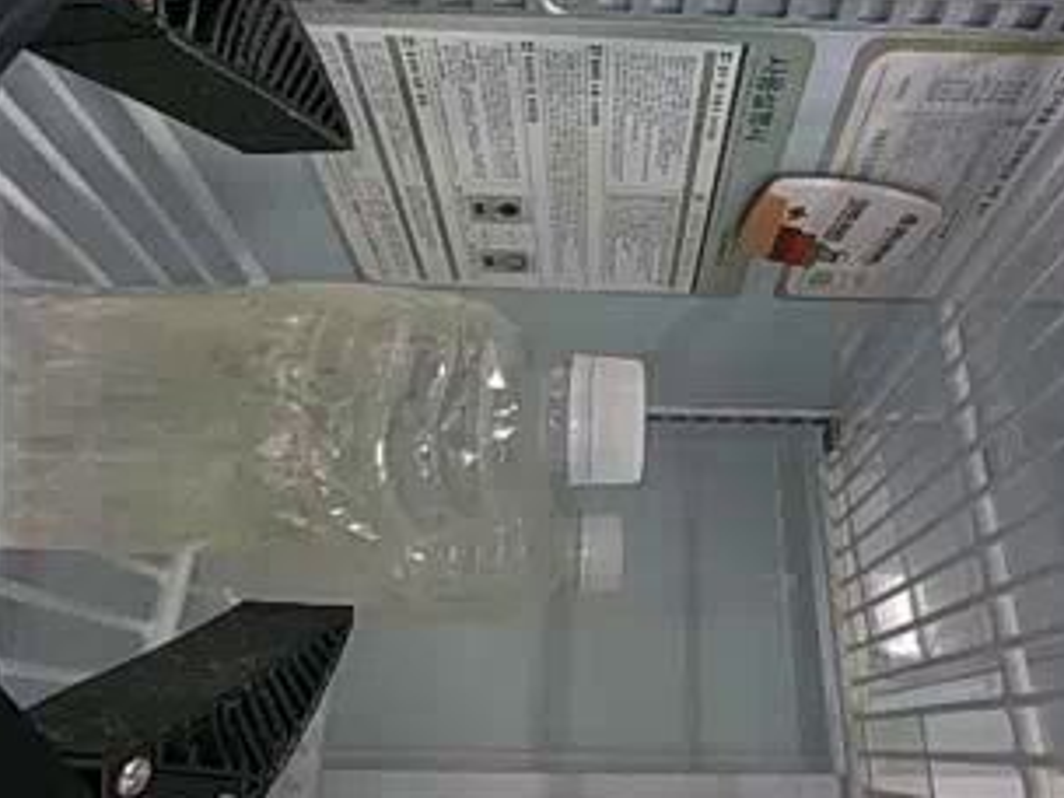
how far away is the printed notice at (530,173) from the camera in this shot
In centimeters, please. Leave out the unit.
26.5

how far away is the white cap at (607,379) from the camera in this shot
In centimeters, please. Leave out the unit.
17.3

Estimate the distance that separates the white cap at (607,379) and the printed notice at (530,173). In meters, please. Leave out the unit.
0.120

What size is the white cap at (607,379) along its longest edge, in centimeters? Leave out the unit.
2.9

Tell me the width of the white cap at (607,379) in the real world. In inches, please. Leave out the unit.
0.6

